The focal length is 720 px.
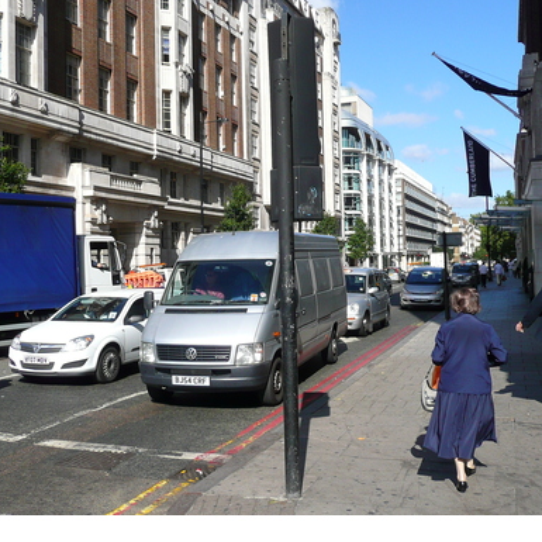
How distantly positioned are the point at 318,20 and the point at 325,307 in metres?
70.9

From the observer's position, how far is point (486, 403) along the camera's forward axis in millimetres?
5697

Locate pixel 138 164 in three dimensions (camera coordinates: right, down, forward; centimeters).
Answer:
(-731, -591, 3923)

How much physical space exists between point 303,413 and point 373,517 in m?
3.82

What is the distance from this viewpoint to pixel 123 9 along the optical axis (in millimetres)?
37780

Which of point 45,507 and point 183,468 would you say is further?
point 183,468

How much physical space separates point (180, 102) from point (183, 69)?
83.1 inches

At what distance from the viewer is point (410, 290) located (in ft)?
93.2

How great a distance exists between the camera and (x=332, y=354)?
45.3ft

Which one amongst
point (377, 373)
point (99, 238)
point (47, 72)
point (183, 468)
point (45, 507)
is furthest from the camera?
point (47, 72)

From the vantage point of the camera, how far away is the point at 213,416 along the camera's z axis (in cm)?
922

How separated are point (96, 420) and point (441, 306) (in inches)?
876

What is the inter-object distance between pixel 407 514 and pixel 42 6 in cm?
3016

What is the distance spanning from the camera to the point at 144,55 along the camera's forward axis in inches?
1578

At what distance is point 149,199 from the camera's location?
37.1m

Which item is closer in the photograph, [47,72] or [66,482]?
[66,482]

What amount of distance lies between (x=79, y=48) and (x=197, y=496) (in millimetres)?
32088

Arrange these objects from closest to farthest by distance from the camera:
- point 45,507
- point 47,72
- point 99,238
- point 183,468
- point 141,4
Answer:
point 45,507 → point 183,468 → point 99,238 → point 47,72 → point 141,4

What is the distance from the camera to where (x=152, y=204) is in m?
37.8

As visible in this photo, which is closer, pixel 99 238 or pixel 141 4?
pixel 99 238

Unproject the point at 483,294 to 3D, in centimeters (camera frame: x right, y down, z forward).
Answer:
(1091, 121, 3737)

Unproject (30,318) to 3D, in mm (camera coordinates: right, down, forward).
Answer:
(-5490, 1090, 16294)

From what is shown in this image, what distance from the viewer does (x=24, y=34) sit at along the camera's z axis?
2971 cm
